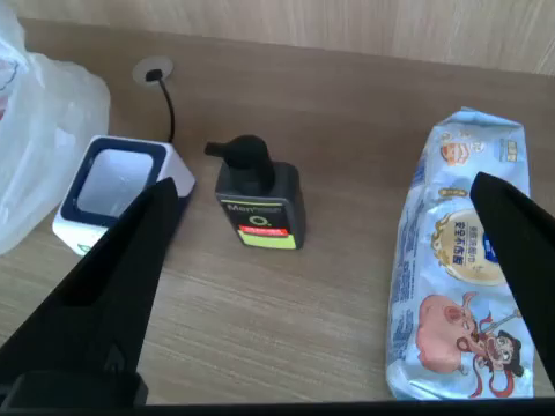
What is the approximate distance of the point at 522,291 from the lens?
0.307 feet

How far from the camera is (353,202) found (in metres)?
0.41

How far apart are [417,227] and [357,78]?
0.904 ft

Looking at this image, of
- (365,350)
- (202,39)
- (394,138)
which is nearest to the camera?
(365,350)

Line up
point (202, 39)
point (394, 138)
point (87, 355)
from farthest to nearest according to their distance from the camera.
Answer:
point (202, 39) > point (394, 138) > point (87, 355)

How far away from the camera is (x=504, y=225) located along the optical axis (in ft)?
0.34

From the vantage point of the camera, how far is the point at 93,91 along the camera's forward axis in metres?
0.44

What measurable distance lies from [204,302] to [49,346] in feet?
1.01

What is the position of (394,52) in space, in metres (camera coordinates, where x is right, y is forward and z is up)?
(0.152, 0.478, 0.201)

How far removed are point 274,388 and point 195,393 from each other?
2.70 inches

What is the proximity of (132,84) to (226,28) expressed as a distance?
0.16m

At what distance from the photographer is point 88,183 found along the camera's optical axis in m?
0.38

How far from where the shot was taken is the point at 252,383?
330 millimetres

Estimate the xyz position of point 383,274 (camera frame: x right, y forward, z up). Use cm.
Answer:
(10.5, 36.8, -6.5)

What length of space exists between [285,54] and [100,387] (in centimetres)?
54.0

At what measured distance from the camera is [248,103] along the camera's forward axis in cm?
50.8

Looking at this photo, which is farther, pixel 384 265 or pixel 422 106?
pixel 422 106

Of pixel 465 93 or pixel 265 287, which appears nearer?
pixel 265 287

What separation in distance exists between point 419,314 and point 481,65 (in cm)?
35.3

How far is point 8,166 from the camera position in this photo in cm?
35.2

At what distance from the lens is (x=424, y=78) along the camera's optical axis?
0.48 metres

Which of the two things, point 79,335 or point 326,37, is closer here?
point 79,335

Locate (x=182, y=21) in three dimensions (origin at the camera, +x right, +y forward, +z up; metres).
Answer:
(-0.138, 0.557, 0.274)
